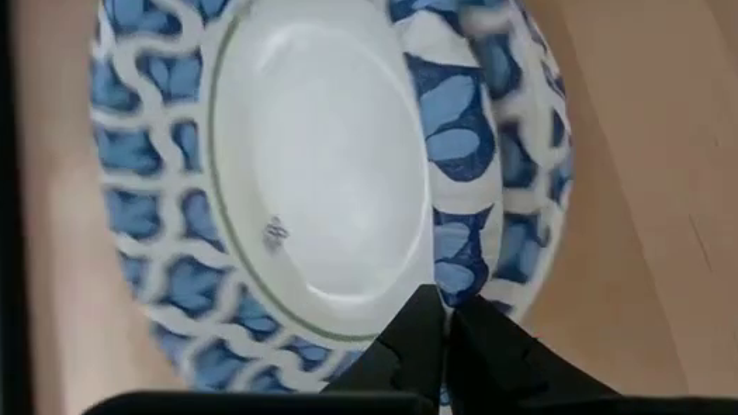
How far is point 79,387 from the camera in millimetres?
297

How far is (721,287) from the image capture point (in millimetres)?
144

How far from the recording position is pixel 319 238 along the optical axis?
19.4 cm

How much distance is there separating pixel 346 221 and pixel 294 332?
2.01 inches

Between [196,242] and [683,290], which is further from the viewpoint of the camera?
[196,242]

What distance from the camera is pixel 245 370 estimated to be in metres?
0.179

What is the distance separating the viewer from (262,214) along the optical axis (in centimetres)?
20.7

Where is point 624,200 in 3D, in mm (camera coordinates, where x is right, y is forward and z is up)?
(94, 161, 3)

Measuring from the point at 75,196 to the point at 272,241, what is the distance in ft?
0.651

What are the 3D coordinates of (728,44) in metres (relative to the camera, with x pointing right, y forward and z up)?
(0.126, 0.152, 0.057)

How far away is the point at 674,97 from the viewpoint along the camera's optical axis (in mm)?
158

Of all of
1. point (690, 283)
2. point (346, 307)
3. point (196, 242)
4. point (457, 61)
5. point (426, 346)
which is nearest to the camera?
point (426, 346)

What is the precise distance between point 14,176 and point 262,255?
26.4 centimetres

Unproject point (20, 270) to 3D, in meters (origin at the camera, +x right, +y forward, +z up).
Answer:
(-0.247, 0.337, -0.045)

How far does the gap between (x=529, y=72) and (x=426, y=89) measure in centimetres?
3.4

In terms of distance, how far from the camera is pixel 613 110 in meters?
0.167

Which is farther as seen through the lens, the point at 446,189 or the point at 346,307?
the point at 346,307

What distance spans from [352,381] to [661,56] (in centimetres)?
16.9

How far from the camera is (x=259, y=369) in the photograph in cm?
17.9

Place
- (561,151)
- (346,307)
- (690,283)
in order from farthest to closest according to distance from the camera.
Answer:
(346,307)
(690,283)
(561,151)

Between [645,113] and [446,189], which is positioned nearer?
[446,189]

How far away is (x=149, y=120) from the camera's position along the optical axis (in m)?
0.198

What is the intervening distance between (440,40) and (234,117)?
0.439ft
